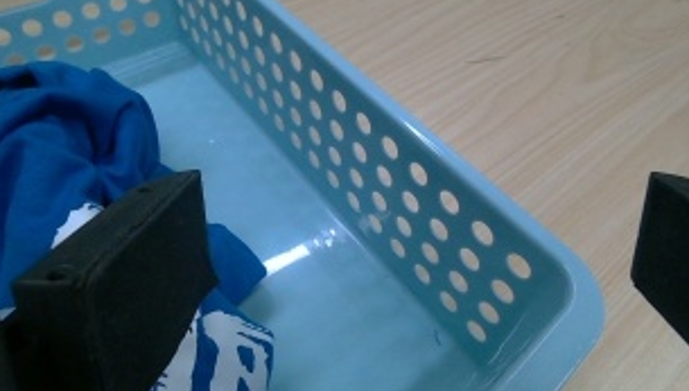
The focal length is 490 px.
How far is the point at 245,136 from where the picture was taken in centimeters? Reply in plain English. In camera coordinates, the point at 245,136 has a depth of 27.1 centimeters.
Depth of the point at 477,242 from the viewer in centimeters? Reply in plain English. Seen from the camera, the point at 477,242 lies at a depth of 16.0 centimeters.
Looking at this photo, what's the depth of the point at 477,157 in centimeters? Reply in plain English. From the look of it, the point at 477,157 is 26.8 centimeters from the camera.
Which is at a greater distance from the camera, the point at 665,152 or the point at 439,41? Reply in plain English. Comparing how far the point at 665,152 and the point at 439,41 are from the camera, the farther is the point at 439,41.
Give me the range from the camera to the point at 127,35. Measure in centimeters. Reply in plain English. The camera sees the point at 127,35 at a depth of 29.7 centimeters.
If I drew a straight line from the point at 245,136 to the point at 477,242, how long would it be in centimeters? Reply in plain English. The real-world distance between the point at 245,136 and the point at 477,242 is approximately 15.6 centimeters.
